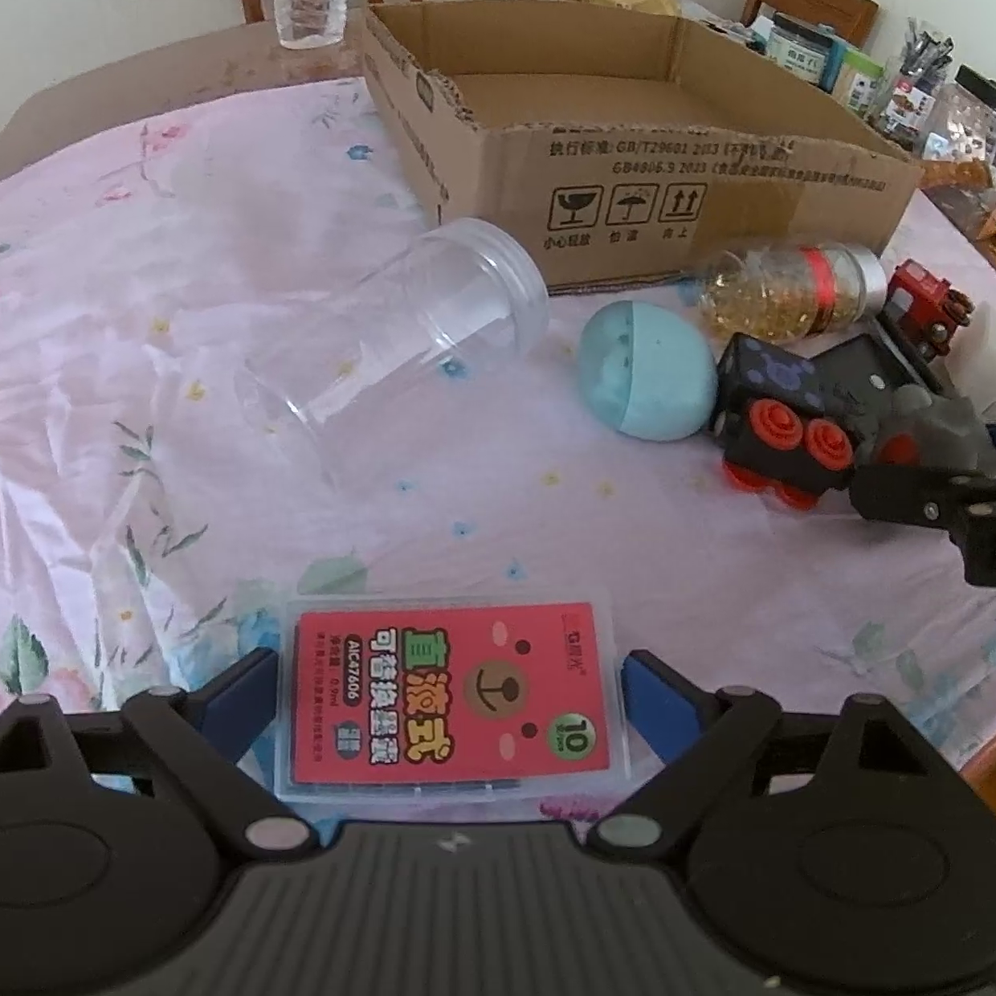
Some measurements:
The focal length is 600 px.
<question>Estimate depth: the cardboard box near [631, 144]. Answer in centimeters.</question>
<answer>Approximately 16.9 centimeters.</answer>
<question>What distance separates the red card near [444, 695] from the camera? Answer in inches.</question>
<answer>Close to 5.5 inches.</answer>
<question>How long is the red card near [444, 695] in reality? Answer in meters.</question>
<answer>Probably 0.076 meters.</answer>
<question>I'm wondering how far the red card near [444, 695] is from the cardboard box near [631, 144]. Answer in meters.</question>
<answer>That's roughly 0.184 meters.</answer>
